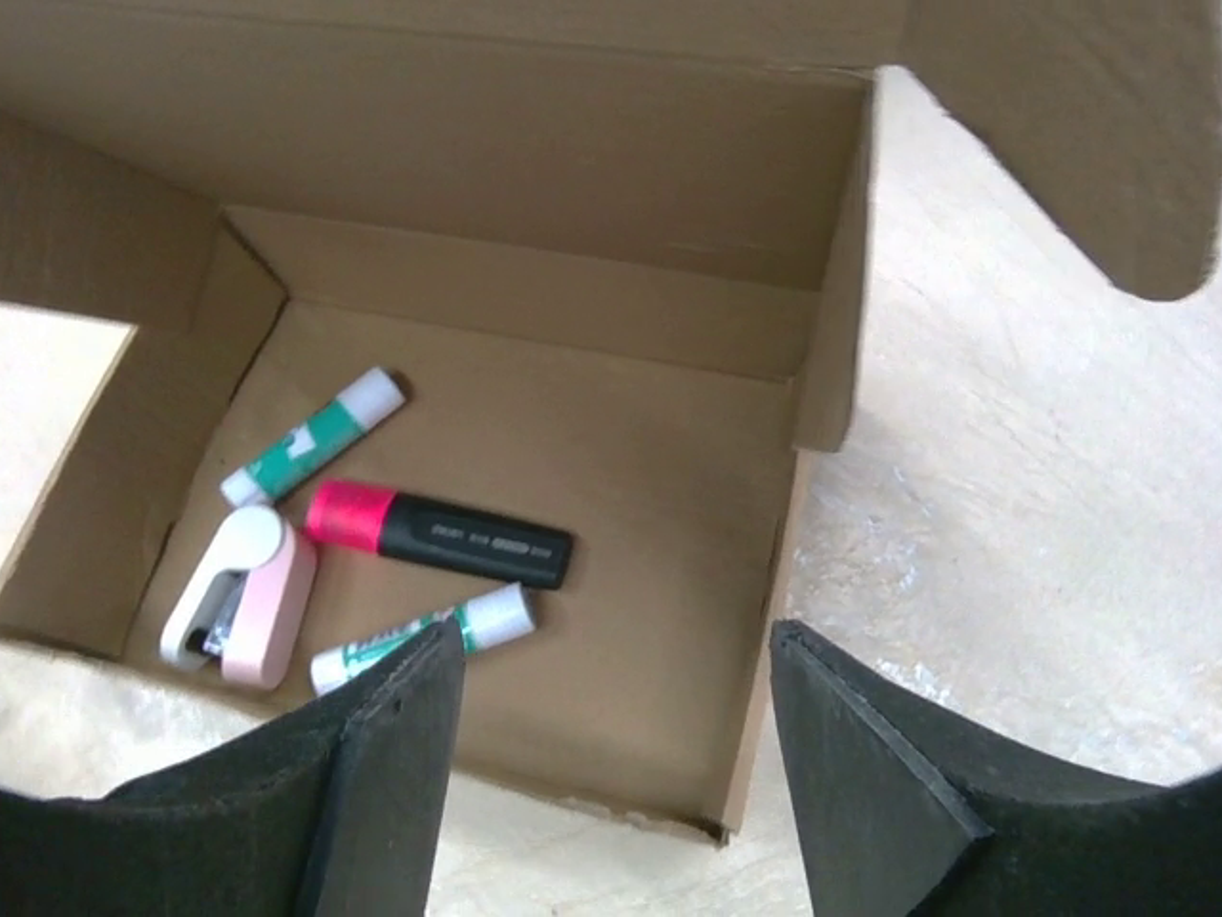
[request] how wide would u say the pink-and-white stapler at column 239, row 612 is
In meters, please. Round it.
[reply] About 0.04 meters.
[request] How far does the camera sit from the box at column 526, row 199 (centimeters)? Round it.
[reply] About 24 centimeters.
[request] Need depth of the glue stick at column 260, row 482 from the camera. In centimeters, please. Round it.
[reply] About 34 centimeters.
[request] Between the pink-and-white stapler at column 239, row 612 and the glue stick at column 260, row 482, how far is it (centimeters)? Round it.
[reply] About 6 centimeters.
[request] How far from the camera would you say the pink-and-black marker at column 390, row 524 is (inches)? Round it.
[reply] About 13 inches.
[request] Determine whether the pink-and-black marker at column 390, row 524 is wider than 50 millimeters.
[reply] Nope.
